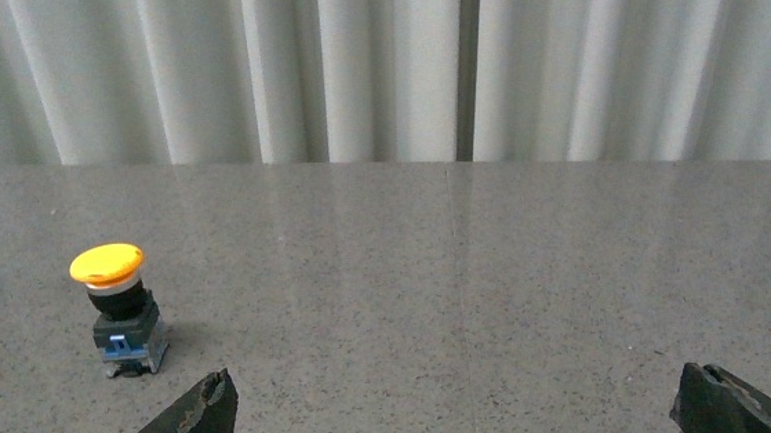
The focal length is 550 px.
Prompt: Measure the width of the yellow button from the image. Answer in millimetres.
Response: Looks like 36 millimetres.

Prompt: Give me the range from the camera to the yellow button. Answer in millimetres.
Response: About 309 millimetres.

